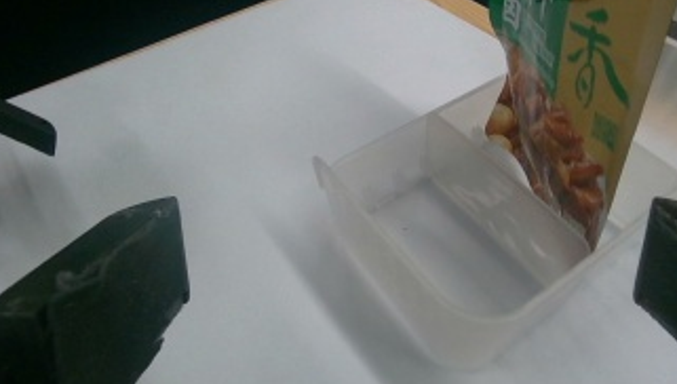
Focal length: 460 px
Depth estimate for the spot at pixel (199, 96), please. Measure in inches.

16.6 inches.

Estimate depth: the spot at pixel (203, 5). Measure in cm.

109.0 centimetres.

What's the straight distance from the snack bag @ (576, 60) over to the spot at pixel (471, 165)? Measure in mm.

100 millimetres.

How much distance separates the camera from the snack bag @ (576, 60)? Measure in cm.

19.3 centimetres.

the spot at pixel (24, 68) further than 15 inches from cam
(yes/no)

Yes.

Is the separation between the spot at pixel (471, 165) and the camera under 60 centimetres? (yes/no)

Yes.

